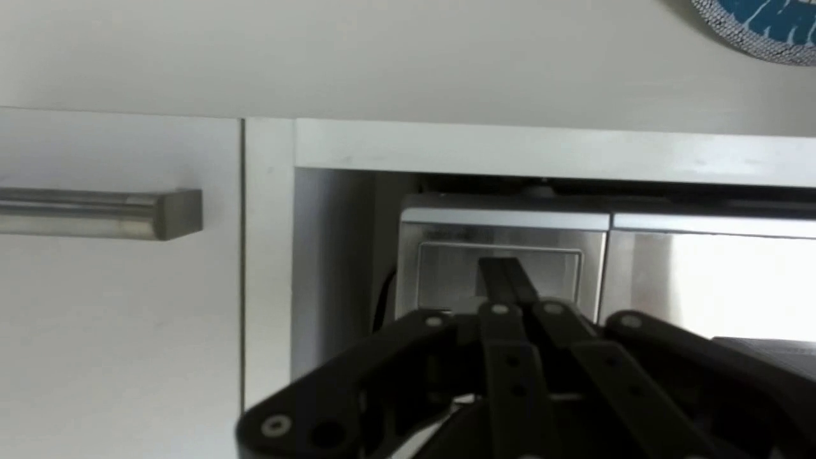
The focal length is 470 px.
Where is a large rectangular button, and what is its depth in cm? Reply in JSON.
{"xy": [446, 270], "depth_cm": 19.3}
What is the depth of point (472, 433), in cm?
8.5
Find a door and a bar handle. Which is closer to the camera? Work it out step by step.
Door: pixel (707, 281), depth ≈ 19.3 cm
Bar handle: pixel (172, 216), depth ≈ 16.1 cm
Depths: 16.1 < 19.3
Closer: bar handle
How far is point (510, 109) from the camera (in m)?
0.530
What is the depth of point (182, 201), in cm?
16.8
